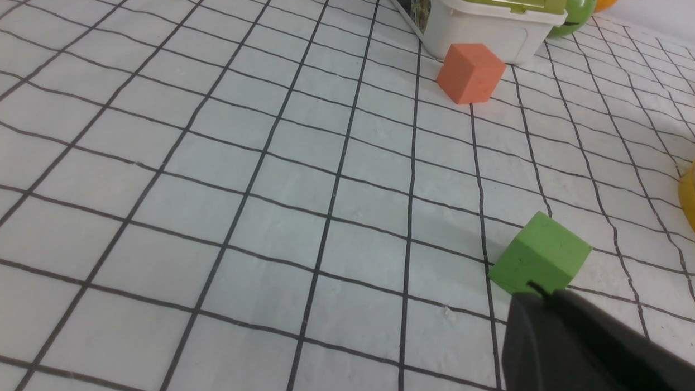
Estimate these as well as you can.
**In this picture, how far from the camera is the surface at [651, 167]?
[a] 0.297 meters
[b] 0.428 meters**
[b] 0.428 meters

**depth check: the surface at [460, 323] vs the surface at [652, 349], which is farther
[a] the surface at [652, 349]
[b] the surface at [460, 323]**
[b] the surface at [460, 323]

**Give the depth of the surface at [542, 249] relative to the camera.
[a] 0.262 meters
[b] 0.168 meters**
[a] 0.262 meters

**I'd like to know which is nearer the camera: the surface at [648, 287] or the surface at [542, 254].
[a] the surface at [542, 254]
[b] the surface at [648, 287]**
[a] the surface at [542, 254]

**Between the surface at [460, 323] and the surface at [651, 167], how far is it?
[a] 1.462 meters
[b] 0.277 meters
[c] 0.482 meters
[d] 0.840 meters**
[b] 0.277 meters

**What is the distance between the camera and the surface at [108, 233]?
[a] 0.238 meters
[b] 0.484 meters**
[a] 0.238 meters

